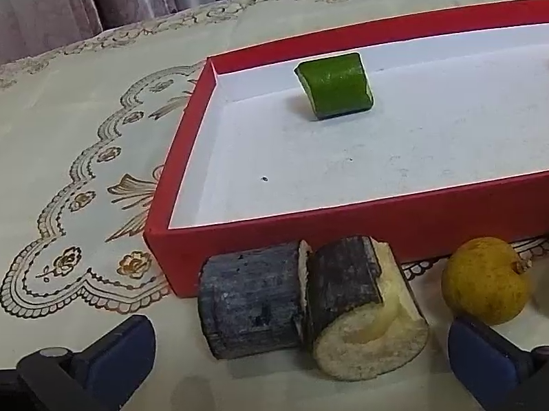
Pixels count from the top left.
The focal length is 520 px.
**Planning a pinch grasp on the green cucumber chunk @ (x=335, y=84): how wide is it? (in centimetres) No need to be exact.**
~3 cm.

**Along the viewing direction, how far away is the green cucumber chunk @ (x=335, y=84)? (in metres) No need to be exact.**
~0.27 m.

